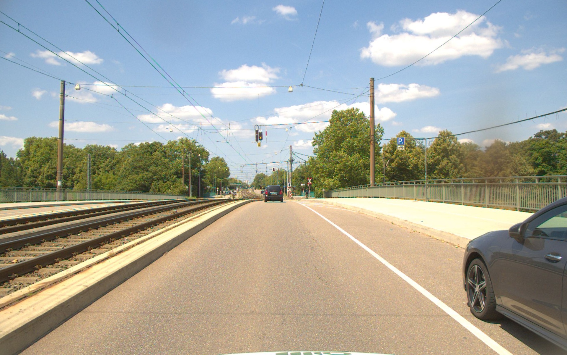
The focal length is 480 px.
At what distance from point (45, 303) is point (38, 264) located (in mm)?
2465

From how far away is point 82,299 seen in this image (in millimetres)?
5531

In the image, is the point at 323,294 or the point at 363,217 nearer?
the point at 323,294

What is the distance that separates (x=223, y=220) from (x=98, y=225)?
5335mm

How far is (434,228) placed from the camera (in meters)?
13.1

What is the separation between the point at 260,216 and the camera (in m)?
20.2

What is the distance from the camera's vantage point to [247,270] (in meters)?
7.97

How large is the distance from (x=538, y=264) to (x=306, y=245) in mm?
7302

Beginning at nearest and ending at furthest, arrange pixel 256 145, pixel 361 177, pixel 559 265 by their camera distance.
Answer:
pixel 559 265 < pixel 256 145 < pixel 361 177

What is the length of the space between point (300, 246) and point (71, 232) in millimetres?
5777

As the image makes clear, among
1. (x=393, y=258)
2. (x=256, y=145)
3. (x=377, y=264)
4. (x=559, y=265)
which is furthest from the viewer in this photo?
(x=256, y=145)

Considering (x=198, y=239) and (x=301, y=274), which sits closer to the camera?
(x=301, y=274)

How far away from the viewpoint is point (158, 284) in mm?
6867

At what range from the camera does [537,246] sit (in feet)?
14.2

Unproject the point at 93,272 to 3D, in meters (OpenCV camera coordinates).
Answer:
(-2.70, 1.30, 6.60)

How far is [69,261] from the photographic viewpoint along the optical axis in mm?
7982

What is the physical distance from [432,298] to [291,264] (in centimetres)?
296

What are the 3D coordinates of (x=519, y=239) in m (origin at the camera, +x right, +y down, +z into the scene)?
(2.26, 0.61, 4.65)

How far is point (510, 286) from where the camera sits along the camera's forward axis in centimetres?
471

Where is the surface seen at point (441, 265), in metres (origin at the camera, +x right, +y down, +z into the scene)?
(2.71, 1.54, 8.45)

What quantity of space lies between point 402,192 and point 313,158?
4522 cm

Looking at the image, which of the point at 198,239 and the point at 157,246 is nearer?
the point at 157,246

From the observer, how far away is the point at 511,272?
4.65 metres
